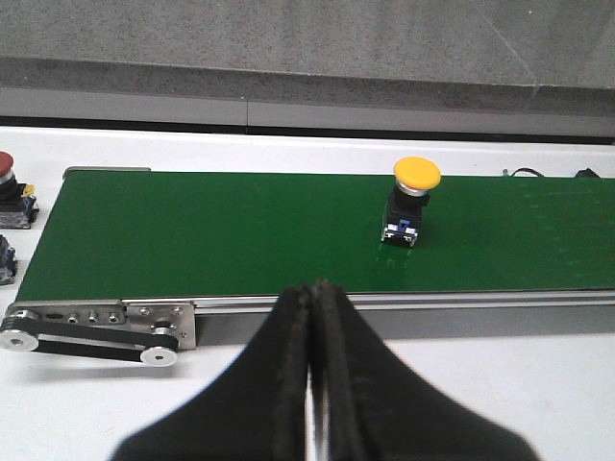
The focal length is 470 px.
The estimated depth of the yellow button from the camera is thirty-nine centimetres.
The span of the yellow button from edge to edge is four centimetres.
